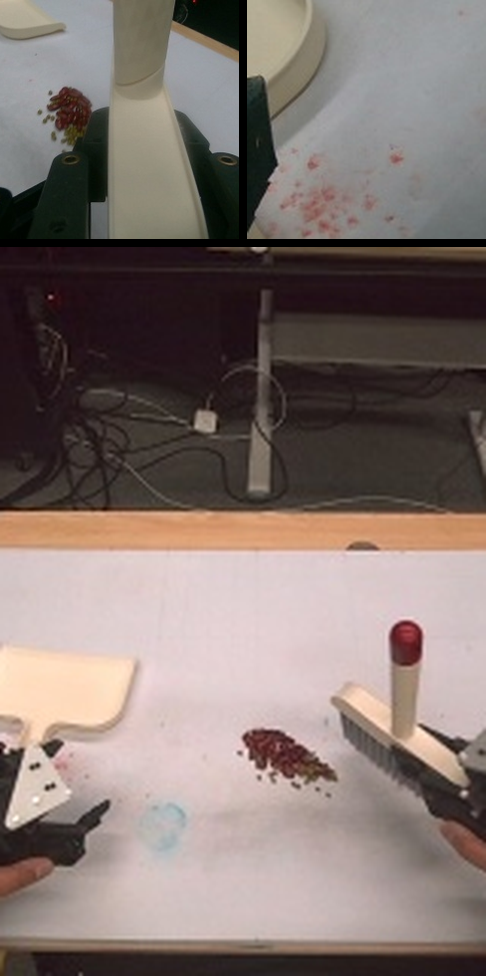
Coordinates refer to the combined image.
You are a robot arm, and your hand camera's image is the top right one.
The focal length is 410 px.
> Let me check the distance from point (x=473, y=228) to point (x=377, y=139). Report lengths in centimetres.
4.8cm
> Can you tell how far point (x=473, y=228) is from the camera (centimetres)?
12.4cm
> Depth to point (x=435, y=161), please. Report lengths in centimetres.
13.8cm
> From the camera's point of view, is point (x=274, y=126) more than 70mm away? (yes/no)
yes
